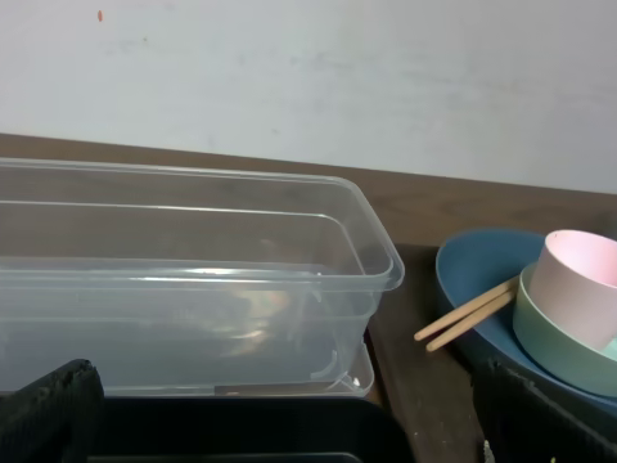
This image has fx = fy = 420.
Would you say the spot at <586, 187> is behind the spot at <315, 19>, depth-wise, from the camera's view?
1) Yes 2) No
1) Yes

Would you say the spot at <270, 170> is behind the spot at <550, 351>, depth-wise, from the camera's view?
1) Yes 2) No
1) Yes

Would you say the spot at <440, 45> is behind the spot at <316, 398>, depth-wise, from the camera's view?
1) Yes 2) No
1) Yes

Along the viewing direction, how far away is the spot at <327, 43>?
1) 1.201 metres 2) 0.546 metres 3) 0.810 metres 4) 1.782 metres
2) 0.546 metres

How far would I have to move to get from the spot at <315, 19> to the spot at <316, 398> in a straight line?
1) 0.934 metres 2) 0.469 metres
2) 0.469 metres

Based on this photo, what's the distance between the spot at <270, 170> and the spot at <327, 43>?
1) 0.125 metres 2) 0.182 metres
2) 0.182 metres

